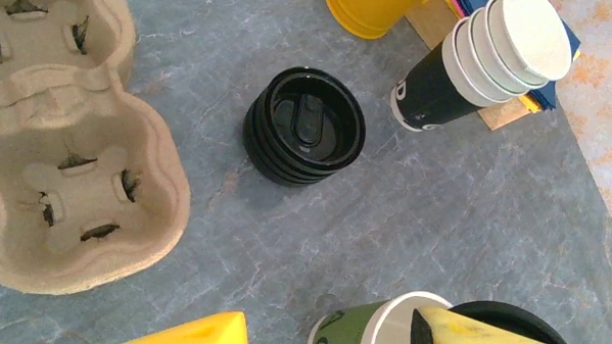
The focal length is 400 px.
**right or left: to end up in the horizontal centre of the frame, which way does the brown pulp cup carrier move?**
right

**If the gripper moves 62mm forward, will its fingertips undershoot the brown pulp cup carrier?**
yep

